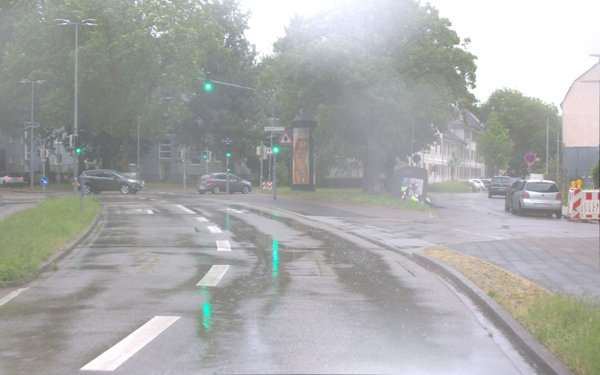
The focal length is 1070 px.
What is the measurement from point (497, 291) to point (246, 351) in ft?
16.5

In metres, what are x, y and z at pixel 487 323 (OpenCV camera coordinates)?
(1.88, 1.37, 10.59)

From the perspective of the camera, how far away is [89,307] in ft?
37.9

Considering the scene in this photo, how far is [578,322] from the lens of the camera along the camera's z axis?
9.58 meters

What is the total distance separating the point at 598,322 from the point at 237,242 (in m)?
12.7

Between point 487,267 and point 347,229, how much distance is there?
35.3ft

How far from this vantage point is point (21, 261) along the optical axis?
45.5 feet

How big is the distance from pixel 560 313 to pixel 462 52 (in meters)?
43.5

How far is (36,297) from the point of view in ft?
45.2

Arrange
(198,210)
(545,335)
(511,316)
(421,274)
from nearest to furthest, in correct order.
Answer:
(545,335) → (511,316) → (421,274) → (198,210)

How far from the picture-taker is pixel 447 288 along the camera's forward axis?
44.8 ft

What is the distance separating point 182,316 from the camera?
1080 cm

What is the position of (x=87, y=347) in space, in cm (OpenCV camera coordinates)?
(-176, 136, 895)

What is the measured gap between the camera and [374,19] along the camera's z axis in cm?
5130

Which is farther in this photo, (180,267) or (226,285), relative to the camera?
(180,267)

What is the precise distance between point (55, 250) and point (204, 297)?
5.31 metres

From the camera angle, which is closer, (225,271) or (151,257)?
(225,271)

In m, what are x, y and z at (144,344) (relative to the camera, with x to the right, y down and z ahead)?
(-1.32, 1.38, 9.21)

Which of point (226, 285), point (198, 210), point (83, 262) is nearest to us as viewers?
point (226, 285)

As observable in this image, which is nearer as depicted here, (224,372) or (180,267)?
(224,372)

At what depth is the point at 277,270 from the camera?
2169 inches

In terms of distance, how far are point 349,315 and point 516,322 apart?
1.77m

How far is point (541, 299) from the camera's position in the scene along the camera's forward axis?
11969 mm
